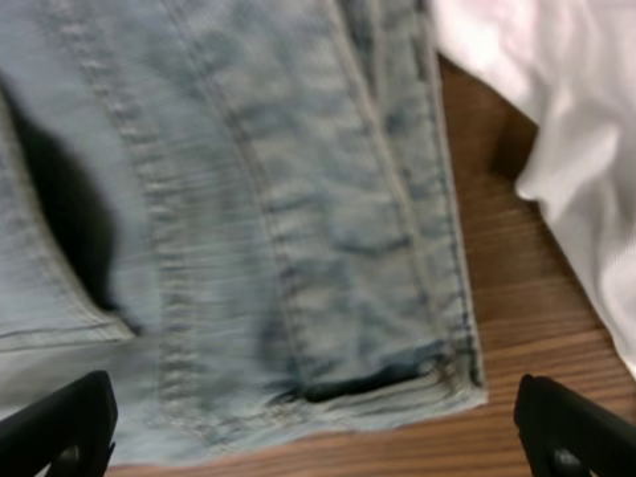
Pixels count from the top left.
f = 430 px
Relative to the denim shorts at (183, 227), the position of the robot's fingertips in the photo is lower.
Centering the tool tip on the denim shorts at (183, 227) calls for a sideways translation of 4.7cm to the left.
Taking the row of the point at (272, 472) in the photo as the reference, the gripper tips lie above it.
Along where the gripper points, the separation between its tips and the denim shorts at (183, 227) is 5.8cm.
